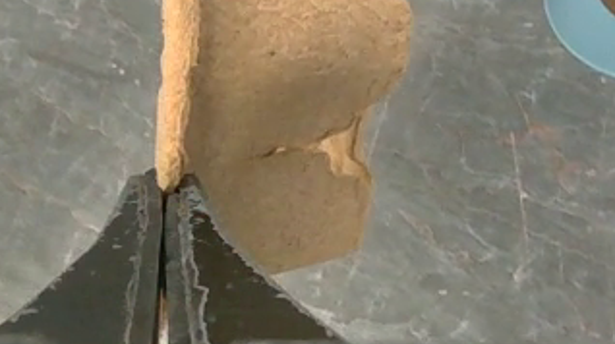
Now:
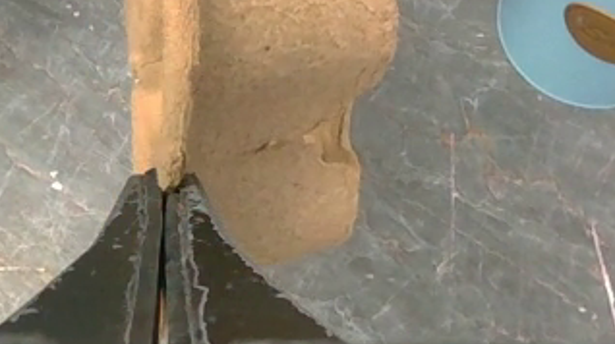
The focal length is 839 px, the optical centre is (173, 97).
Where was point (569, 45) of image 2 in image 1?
[613, 22]
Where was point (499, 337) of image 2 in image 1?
[592, 341]
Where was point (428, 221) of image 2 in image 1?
[497, 227]
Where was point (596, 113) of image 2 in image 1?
out of view
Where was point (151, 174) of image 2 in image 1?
on the gripper
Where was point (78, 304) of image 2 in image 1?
on the gripper
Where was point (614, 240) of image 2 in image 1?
out of view
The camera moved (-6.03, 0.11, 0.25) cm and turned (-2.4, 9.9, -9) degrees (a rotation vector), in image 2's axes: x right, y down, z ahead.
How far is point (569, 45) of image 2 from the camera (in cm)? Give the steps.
Same point in image 1: (613, 22)
Lens distortion: small
Without the rotation = (613, 22) rotated by (2.4, -9.9, 9) degrees = (452, 47)
Disparity in x = 452 - 569 = -117 px
Pixels from centre = 452 - 173 = 279 px
Depth = (focal length × move right - pixels from centre × move ahead) / disparity = (839 × (-6.03) - 279 × 0.25) / (-117) = (-5059.17 - 69.75) / (-117) = -5128.92 / (-117) = 43.8 cm
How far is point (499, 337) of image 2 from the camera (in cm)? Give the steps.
Same point in image 1: (592, 341)
Lens distortion: small
Without the rotation = (592, 341) rotated by (2.4, -9.9, 9) degrees = (384, 336)
Disparity in x = 384 - 499 = -115 px
Pixels from centre = 384 - 173 = 211 px
Depth = (focal length × move right - pixels from centre × move ahead) / disparity = (839 × (-6.03) - 211 × 0.25) / (-115) = (-5059.17 - 52.75) / (-115) = -5111.92 / (-115) = 44.5 cm
